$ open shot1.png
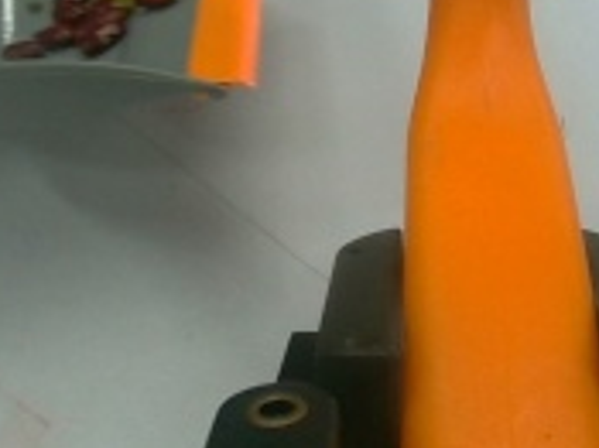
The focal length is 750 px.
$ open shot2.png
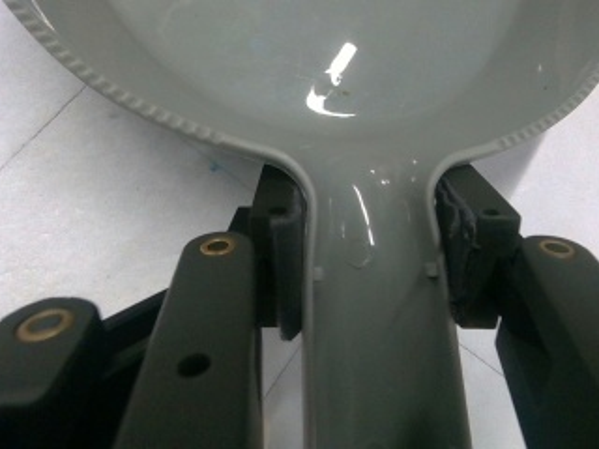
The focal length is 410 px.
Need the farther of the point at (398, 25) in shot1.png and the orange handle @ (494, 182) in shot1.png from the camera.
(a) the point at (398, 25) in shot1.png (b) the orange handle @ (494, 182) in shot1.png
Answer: (a) the point at (398, 25) in shot1.png
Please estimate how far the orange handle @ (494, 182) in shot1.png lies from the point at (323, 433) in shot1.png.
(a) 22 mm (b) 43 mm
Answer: (b) 43 mm
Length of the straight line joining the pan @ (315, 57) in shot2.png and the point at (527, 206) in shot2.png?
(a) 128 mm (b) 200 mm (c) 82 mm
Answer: (c) 82 mm
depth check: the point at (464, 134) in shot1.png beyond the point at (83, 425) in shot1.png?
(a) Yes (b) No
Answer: (b) No
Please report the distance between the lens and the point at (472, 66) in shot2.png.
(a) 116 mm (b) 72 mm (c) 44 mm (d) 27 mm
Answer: (a) 116 mm
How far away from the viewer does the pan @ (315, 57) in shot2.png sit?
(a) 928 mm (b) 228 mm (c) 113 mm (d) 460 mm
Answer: (c) 113 mm
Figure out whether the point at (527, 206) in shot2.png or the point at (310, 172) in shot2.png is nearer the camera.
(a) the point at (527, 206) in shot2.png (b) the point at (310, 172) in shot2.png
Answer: (b) the point at (310, 172) in shot2.png
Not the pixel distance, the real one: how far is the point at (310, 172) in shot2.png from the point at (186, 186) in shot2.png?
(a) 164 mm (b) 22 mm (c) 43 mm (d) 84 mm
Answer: (c) 43 mm
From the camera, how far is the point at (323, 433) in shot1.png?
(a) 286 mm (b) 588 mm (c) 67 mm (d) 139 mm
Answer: (c) 67 mm
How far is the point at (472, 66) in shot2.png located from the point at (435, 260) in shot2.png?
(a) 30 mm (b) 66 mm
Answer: (b) 66 mm
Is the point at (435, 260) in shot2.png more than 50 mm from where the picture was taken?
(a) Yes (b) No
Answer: (a) Yes
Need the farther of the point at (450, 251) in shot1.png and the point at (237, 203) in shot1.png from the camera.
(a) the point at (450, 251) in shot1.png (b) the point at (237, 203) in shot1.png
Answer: (b) the point at (237, 203) in shot1.png
